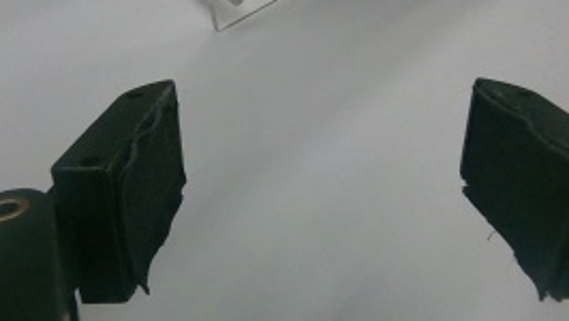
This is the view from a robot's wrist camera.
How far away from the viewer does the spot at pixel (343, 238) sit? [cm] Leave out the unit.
17.8
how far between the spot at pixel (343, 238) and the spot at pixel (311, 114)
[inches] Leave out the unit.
2.5
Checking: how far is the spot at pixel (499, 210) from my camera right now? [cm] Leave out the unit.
9.4
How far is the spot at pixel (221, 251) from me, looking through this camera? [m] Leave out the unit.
0.173
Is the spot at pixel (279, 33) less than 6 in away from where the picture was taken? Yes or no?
no
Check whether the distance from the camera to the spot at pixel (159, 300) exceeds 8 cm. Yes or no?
yes
